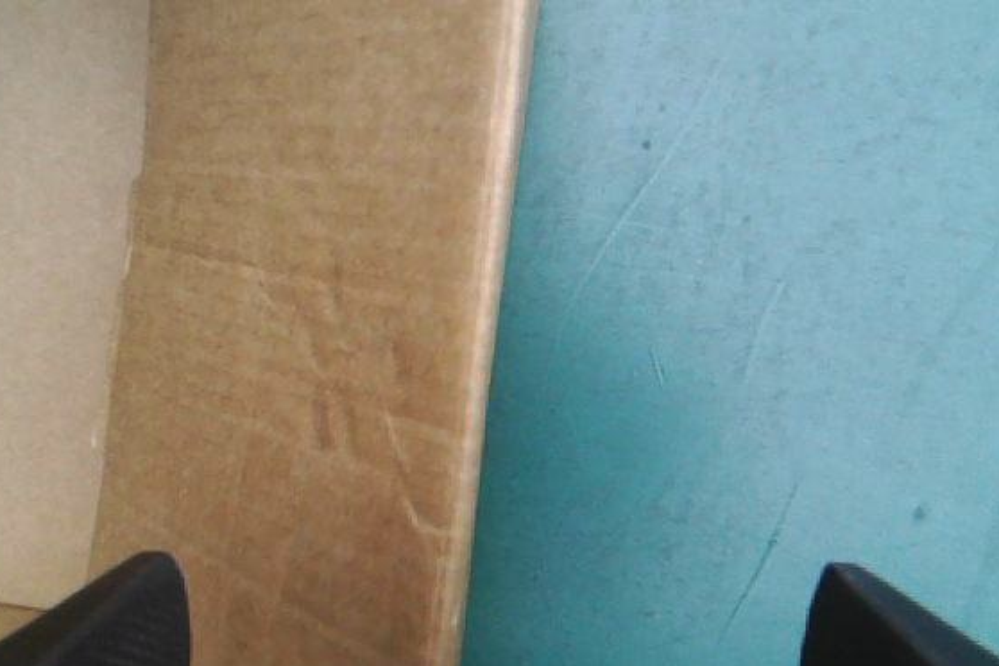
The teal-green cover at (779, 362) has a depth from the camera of 22.4 cm.
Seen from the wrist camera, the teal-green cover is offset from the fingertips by 7.2 cm right.
